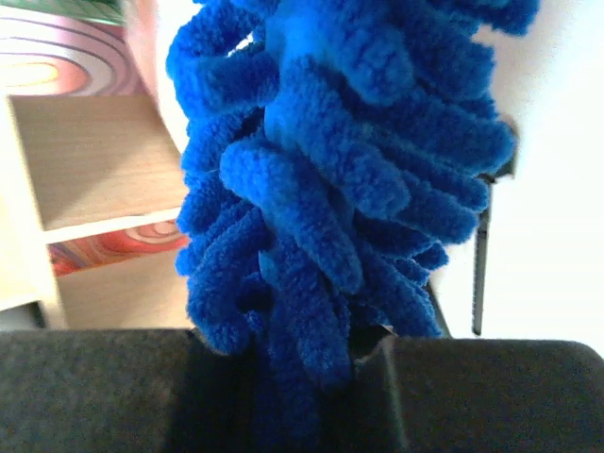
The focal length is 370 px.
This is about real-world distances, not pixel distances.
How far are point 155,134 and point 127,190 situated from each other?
0.07 m

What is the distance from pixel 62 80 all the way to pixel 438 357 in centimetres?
68.2

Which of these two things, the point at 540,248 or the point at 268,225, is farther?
the point at 540,248

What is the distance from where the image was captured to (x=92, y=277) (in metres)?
0.48

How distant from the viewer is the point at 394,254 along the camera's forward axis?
0.09m

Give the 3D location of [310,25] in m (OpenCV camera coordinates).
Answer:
(0.002, -0.038, 0.069)

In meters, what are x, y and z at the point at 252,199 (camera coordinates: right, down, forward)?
(-0.010, -0.006, 0.075)

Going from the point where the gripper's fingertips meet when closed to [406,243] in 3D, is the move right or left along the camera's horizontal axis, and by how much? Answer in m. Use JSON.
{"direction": "right", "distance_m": 0.026}

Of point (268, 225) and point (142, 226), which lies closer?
point (268, 225)

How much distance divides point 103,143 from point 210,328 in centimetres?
27.1

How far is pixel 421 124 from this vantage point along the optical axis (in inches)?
2.85

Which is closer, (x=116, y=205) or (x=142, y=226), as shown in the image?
(x=116, y=205)

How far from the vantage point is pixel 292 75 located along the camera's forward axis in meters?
0.07

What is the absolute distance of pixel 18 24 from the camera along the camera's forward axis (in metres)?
0.49

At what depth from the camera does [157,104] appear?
1.026 feet

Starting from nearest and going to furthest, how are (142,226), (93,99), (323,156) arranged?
1. (323,156)
2. (93,99)
3. (142,226)

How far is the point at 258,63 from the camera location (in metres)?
0.07

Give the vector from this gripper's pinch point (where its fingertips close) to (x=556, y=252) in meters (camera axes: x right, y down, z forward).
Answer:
(0.151, -0.005, 0.067)

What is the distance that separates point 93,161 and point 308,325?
26.2cm

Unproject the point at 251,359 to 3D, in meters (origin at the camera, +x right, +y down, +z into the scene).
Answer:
(-0.010, 0.027, 0.079)

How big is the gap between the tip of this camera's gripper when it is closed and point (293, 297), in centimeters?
7.7

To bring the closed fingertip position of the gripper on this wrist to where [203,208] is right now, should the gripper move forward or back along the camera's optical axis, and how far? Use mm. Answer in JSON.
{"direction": "back", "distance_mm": 57}

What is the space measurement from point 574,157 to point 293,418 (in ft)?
0.69

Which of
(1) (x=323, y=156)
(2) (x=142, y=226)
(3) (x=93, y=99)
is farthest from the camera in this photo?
(2) (x=142, y=226)

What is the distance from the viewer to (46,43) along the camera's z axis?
1.709ft

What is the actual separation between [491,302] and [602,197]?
0.09 meters

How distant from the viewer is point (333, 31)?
65 mm
